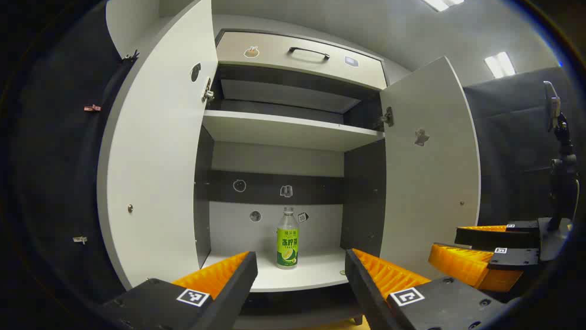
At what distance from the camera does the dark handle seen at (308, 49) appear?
Roughly 46.0 cm.
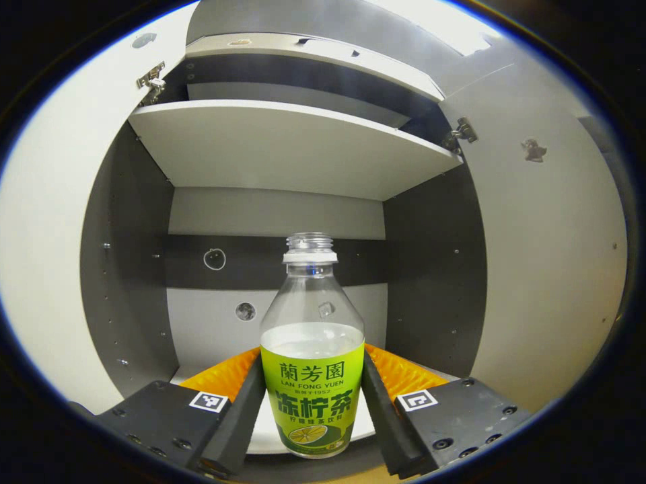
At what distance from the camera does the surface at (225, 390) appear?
Roughly 7.4 cm.
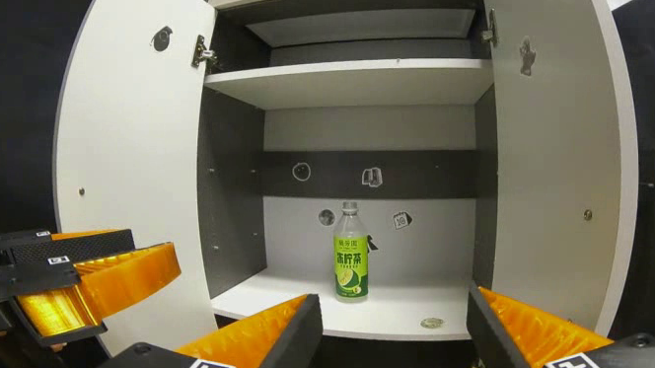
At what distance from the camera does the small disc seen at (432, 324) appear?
Roughly 44.5 cm.
